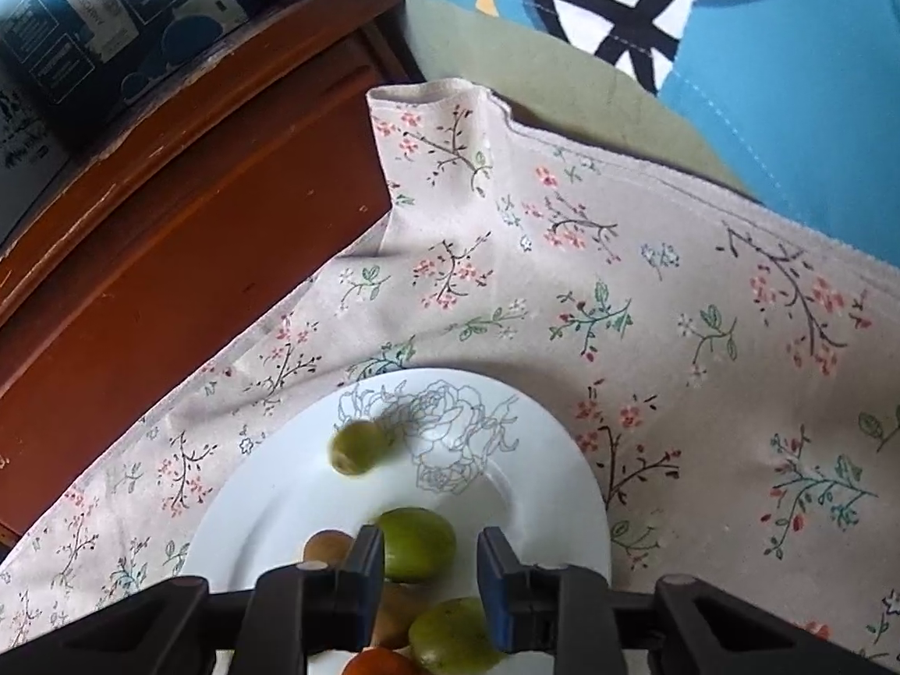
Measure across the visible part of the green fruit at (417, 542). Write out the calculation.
Physical size: about 2.9 cm
Opposite edges: (411, 506), (425, 584)
Size in pixels = sqrt((425 - 411)^2 + (584 - 506)^2) = 79 px
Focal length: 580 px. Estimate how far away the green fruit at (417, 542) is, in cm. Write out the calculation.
Depth = focal length * physical size / size in pixels = 580 * 2.9 / 79 = 21.3 cm
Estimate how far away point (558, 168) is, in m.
0.21
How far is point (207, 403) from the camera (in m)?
0.36
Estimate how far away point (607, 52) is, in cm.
15.0
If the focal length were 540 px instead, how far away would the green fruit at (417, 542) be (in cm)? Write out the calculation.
Depth = focal length * physical size / size in pixels = 540 * 2.9 / 79 = 19.8 cm
